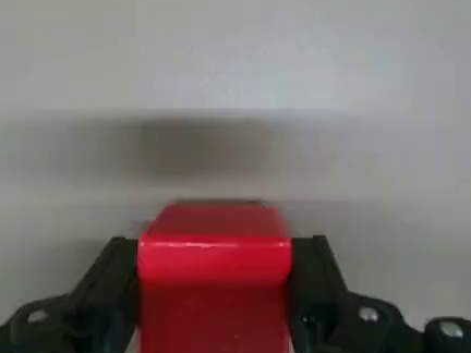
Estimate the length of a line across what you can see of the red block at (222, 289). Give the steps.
Real span: about 4.2 cm
Opposite edges: (141, 289), (284, 289)
Span in pixels = 284 - 141 = 143 px
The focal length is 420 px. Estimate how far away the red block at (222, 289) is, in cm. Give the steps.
Depth = focal length * real span / span in pixels = 420 * 4.2 / 143 = 12.3 cm
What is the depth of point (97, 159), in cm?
19.7
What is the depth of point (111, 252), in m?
0.129
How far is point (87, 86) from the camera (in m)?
0.197
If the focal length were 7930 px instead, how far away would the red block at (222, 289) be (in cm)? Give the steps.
Depth = focal length * real span / span in pixels = 7930 * 4.2 / 143 = 232.9 cm
